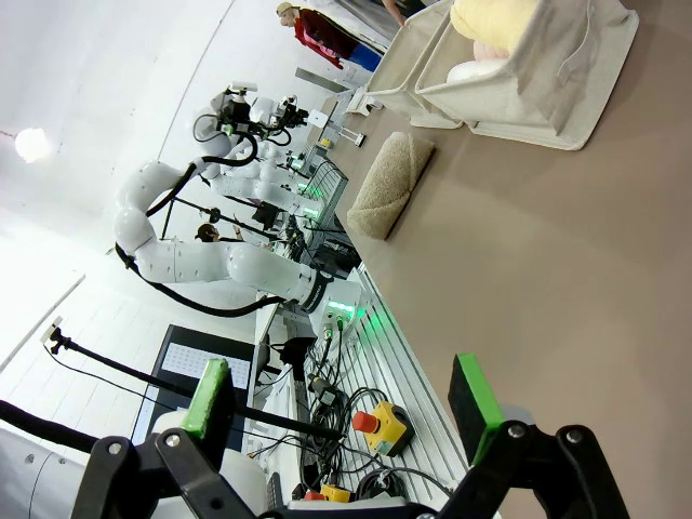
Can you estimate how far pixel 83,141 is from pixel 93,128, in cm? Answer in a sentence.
The actual distance between pixel 93,128 and pixel 83,141 is close to 20.5 cm.
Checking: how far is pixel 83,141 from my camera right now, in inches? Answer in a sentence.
Pixel 83,141 has a depth from the camera of 155.7 in.
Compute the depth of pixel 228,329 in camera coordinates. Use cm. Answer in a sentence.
Measured from the camera, pixel 228,329 is 401.9 cm away.
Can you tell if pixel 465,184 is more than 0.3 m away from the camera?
Yes.
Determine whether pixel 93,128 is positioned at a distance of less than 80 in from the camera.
No.
